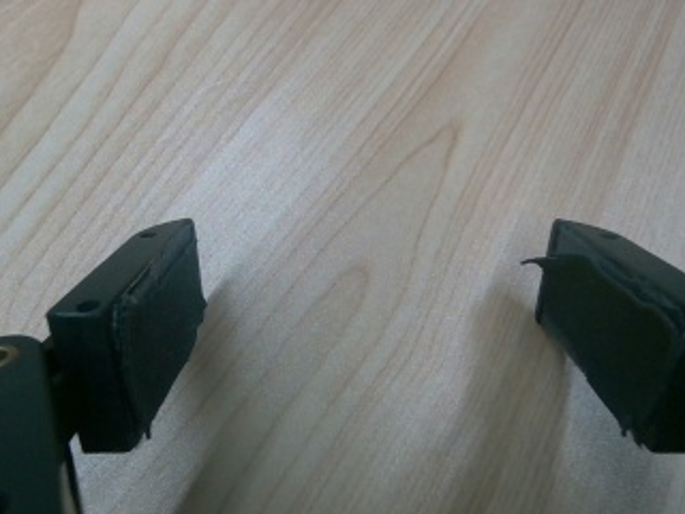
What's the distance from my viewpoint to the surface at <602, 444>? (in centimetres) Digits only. 9
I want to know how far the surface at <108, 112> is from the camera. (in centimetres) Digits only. 13
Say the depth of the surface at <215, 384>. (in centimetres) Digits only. 10
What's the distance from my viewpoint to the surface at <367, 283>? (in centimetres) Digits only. 11
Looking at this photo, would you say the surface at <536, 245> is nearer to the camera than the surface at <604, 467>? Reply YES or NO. NO
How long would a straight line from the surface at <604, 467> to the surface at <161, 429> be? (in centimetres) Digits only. 9
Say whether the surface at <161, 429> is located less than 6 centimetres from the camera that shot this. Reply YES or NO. NO
